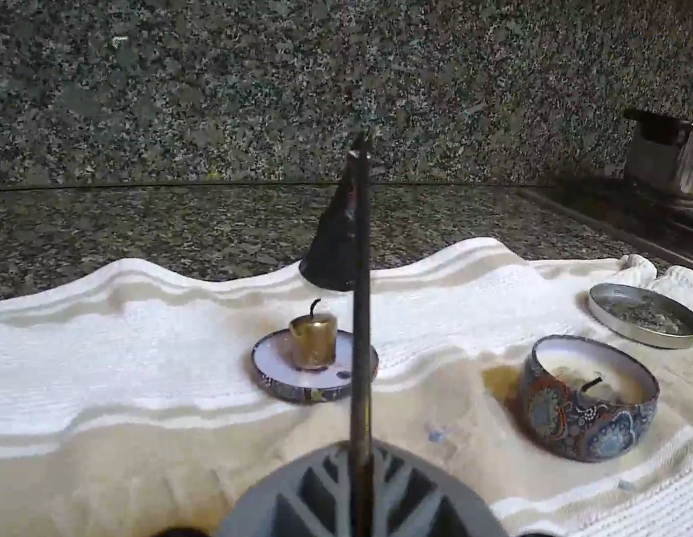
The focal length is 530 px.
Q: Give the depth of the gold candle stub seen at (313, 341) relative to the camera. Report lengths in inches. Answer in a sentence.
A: The distance between the lens and the gold candle stub seen at (313, 341) is 9.5 in.
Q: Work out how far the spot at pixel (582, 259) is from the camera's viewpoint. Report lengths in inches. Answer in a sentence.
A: Seen from the camera, the spot at pixel (582, 259) lies at a depth of 19.4 in.
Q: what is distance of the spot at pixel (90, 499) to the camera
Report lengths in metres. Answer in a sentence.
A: The spot at pixel (90, 499) lies at roughly 0.165 m from the camera.
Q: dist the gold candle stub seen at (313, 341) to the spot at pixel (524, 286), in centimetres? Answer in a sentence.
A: The direct distance between the gold candle stub seen at (313, 341) and the spot at pixel (524, 286) works out to 20.1 cm.
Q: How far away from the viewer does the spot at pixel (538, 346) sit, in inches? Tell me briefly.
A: The spot at pixel (538, 346) sits 9.4 in from the camera.
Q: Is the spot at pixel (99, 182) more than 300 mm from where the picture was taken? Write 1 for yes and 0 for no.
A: 1
